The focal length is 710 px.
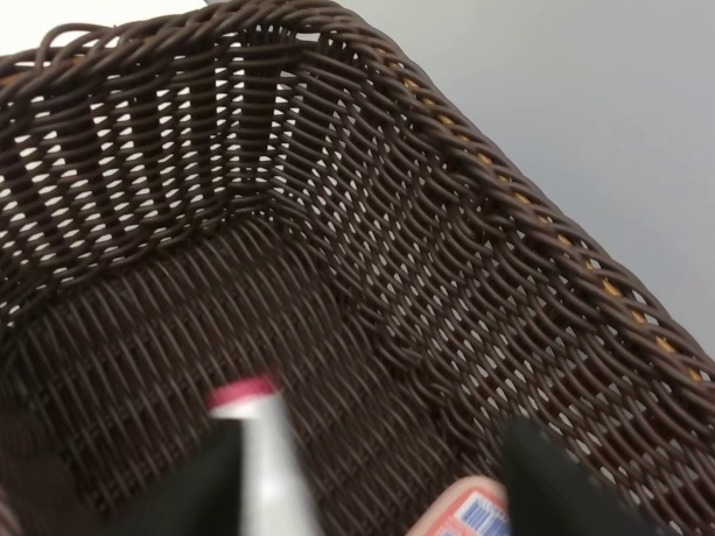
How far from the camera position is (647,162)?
0.930 feet

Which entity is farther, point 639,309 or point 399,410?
point 399,410

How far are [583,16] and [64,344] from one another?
9.03 inches

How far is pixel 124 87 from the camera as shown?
0.760 ft

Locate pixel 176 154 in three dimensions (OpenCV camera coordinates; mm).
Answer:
(-66, -42, 262)

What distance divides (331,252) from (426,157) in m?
0.07

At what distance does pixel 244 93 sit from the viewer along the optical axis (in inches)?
10.41

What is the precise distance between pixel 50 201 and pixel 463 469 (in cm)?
17.9

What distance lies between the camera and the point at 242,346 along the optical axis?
27.6cm

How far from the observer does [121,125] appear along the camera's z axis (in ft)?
0.78

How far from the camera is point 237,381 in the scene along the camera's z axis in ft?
0.88

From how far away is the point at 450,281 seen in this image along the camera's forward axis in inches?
10.29

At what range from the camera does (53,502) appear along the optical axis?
20.0cm

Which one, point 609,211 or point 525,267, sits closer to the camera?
point 525,267

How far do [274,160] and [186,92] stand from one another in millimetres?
53

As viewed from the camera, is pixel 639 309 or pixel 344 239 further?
pixel 344 239

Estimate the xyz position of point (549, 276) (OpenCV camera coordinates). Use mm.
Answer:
(62, 3, 228)

